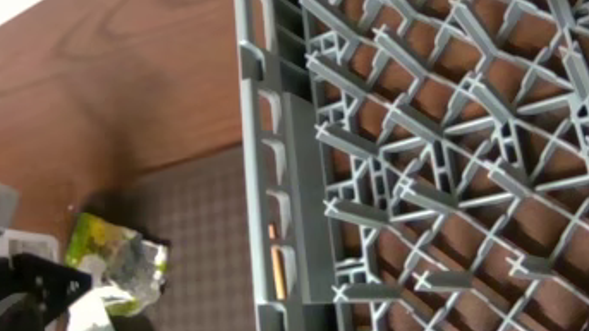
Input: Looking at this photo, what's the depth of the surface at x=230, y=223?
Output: 51.3 cm
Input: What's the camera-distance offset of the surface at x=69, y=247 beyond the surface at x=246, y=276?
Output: 13.9 cm
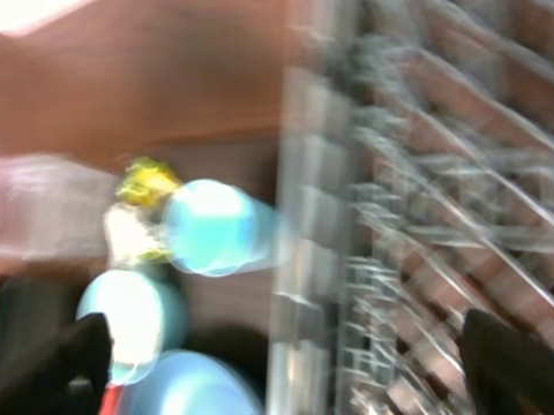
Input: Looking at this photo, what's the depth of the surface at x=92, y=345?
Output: 8.7 cm
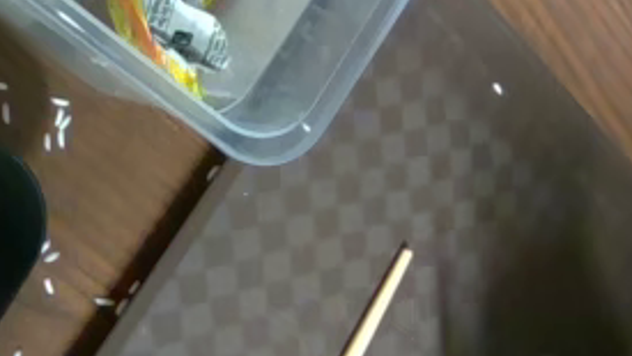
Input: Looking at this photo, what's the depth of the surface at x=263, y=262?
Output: 30.2 cm
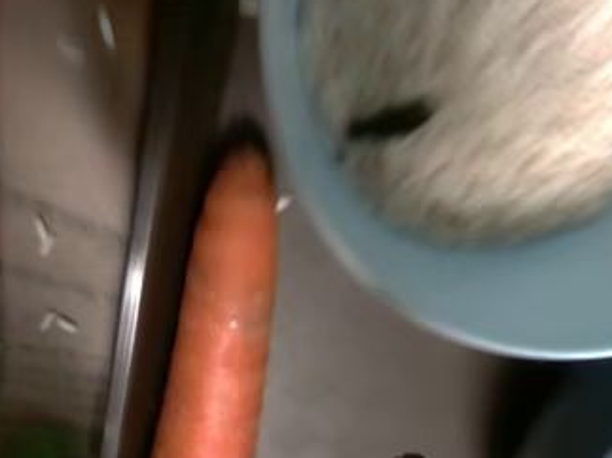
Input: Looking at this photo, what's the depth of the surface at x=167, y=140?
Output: 13.5 cm
